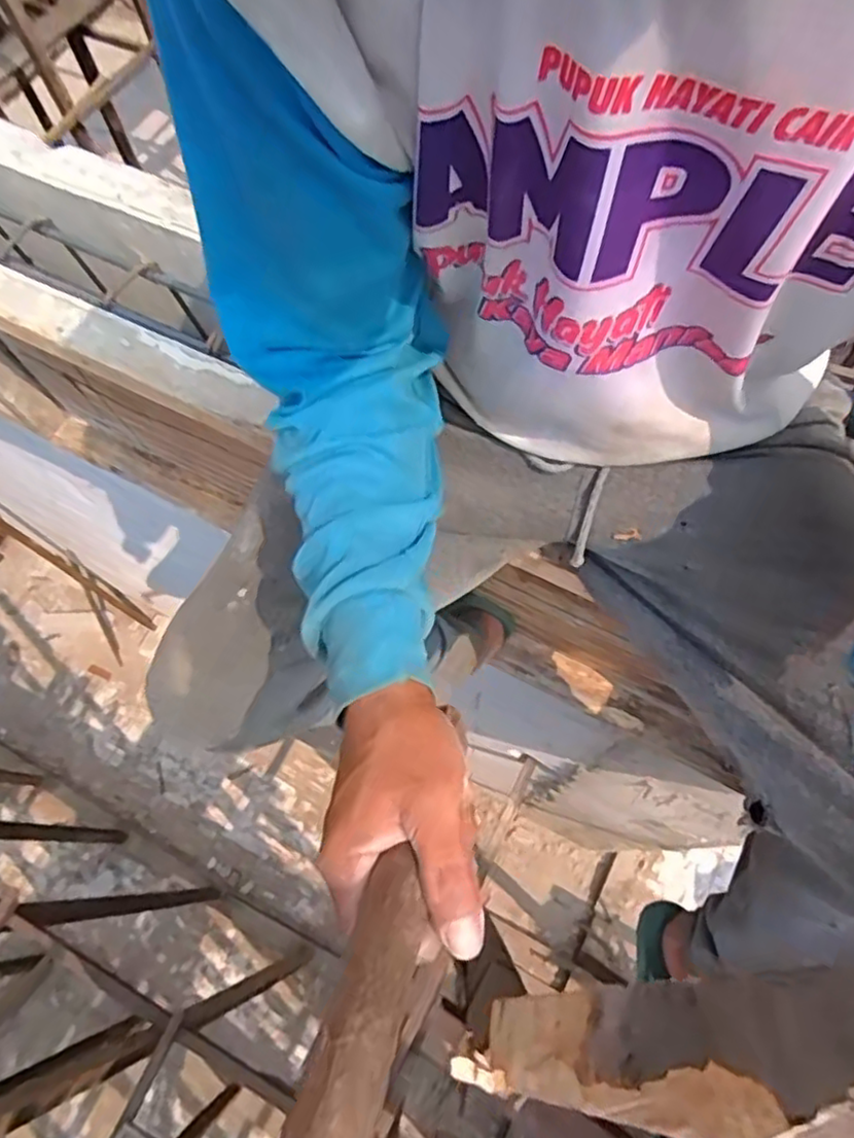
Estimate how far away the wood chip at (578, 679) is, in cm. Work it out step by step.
Edge pixels: (551, 655), (607, 702)
Real size ≈ 9.9 cm
Size in pixels = √((607 - 551)² + (702 - 655)²) = 73 px
Focal length ≈ 680 px
Depth = focal length × real size / size in pixels = 680 × 9.9 / 73 = 92.2 cm
